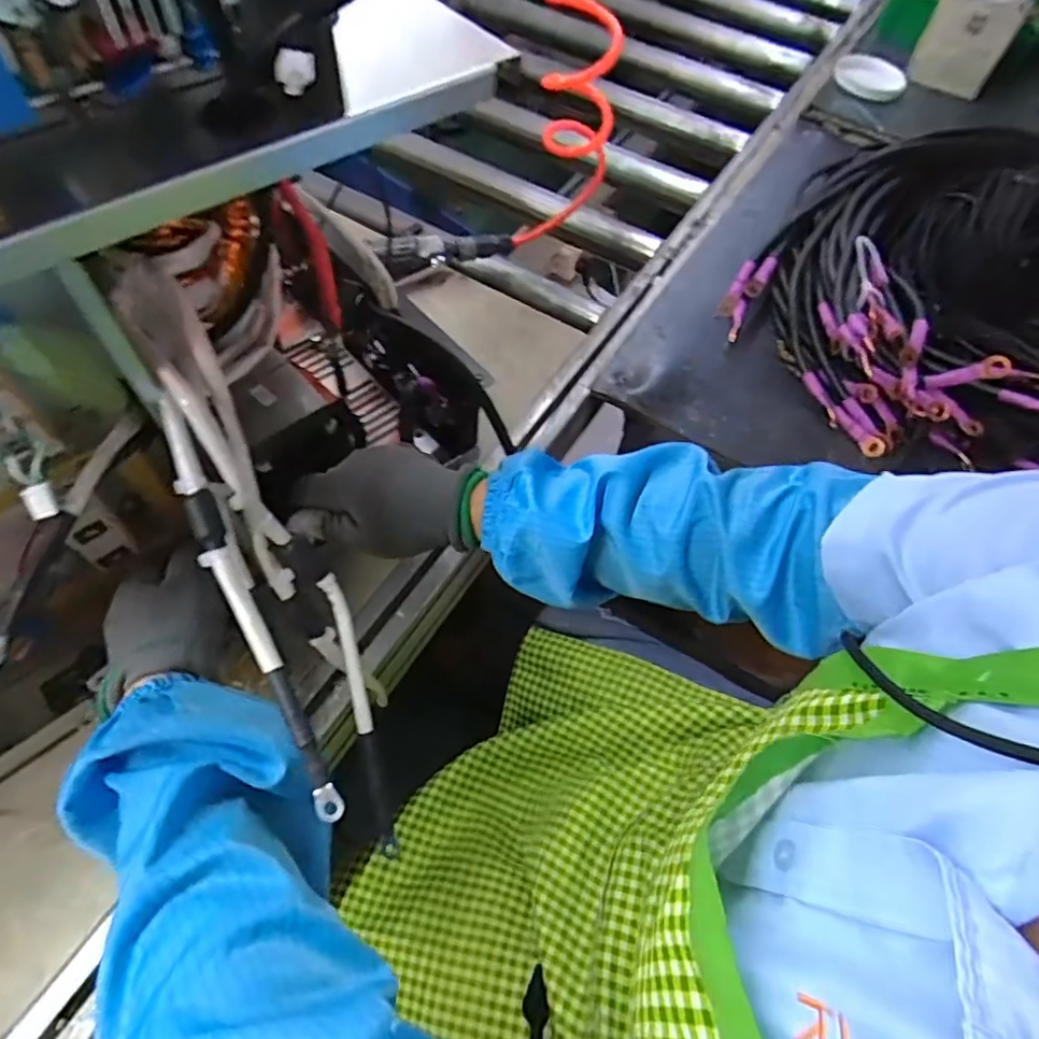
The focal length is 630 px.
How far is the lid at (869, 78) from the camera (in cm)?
91.4
